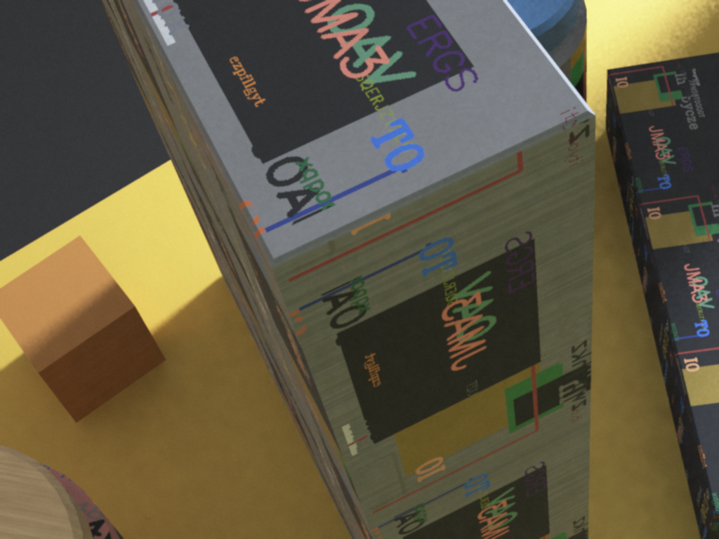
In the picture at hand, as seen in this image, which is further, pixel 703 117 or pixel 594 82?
pixel 594 82

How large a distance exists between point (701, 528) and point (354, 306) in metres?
0.274

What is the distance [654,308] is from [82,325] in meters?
0.207

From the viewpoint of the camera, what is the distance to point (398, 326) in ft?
0.662

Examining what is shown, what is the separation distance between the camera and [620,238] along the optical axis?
1.642 feet

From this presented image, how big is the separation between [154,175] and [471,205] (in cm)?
38.2

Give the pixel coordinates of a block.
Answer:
(78, 328)

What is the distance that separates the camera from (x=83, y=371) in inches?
18.62

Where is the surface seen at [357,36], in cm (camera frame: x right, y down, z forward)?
(0.0, -3.5, 19.4)

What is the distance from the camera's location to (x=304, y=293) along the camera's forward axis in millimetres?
183

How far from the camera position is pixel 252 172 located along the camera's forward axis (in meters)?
0.183

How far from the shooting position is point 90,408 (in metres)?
0.491

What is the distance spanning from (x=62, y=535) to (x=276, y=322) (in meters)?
0.132

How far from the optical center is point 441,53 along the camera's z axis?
0.190 meters

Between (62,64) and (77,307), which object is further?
(62,64)

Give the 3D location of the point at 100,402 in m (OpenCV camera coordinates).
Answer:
(-0.099, 0.051, 0.492)

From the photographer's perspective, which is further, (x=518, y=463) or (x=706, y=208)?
(x=706, y=208)

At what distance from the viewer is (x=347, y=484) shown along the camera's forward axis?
0.263m
